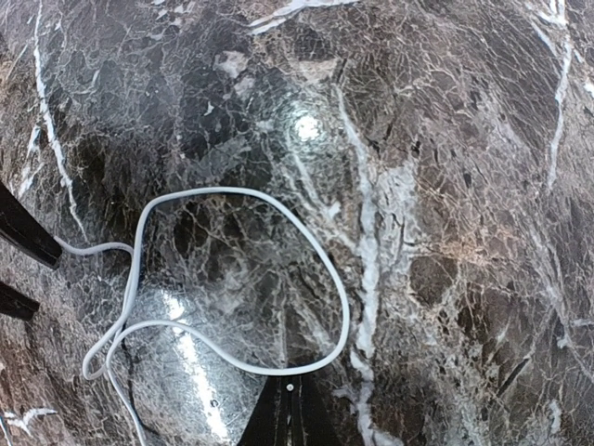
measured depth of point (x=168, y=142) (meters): 0.119
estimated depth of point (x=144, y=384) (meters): 0.108
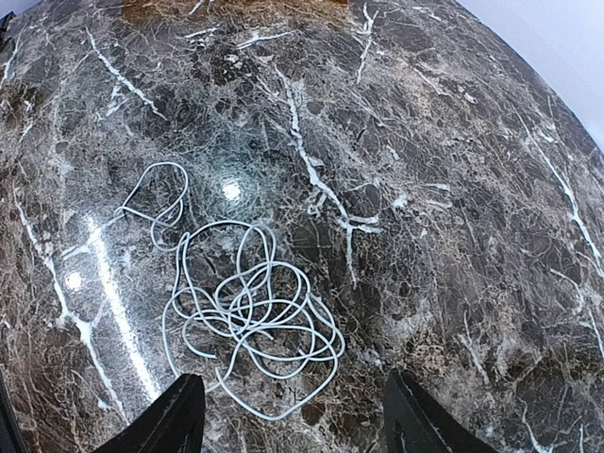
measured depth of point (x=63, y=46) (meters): 0.329
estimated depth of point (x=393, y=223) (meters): 0.240
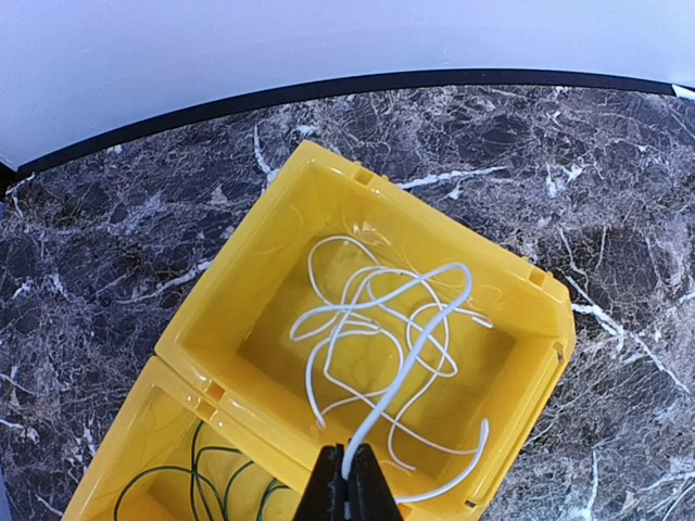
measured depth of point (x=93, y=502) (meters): 0.129
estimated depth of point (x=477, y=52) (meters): 0.270
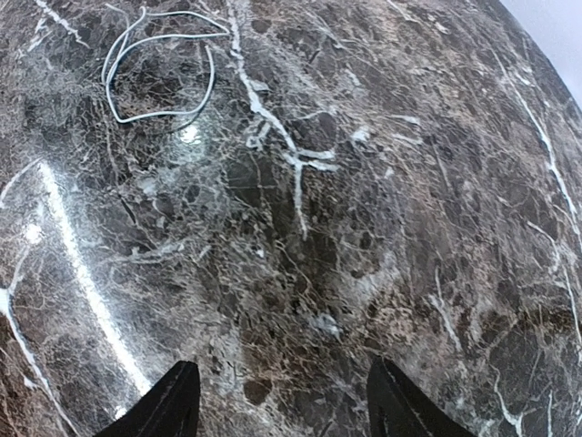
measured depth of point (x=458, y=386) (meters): 0.168
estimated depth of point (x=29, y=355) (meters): 0.141
